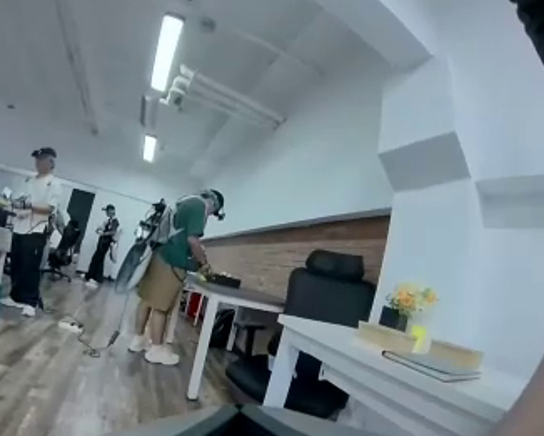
**Question:** Given the spot at pixel (401,408) and the spot at pixel (277,55), return the one farther from the camera.
**Answer:** the spot at pixel (277,55)

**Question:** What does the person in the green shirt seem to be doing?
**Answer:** Handling something on a table

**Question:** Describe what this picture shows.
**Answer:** A tilted view of a bright room with a wood-look floor, where people in headgear stand near tables and black chairs, and a vase of yellow and orange flowers sits on a white desk.

**Question:** Who's farther from the camera here, the brown panel at (272,241) or the black chair at (332,293)?
**Answer:** the brown panel

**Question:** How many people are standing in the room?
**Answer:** There are three people standing in the room.

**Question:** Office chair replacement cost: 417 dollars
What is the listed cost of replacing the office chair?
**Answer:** 417 dollars

